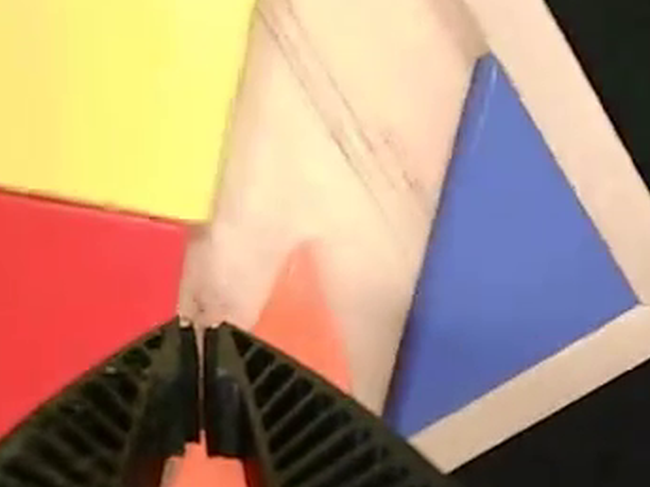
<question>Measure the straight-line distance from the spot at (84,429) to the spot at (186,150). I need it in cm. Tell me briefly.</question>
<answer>I'd say 4.4 cm.</answer>
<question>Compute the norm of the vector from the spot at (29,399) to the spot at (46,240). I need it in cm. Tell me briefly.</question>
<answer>Estimated: 2.8 cm.</answer>
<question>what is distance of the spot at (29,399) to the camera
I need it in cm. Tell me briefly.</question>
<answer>I'd say 13.9 cm.</answer>
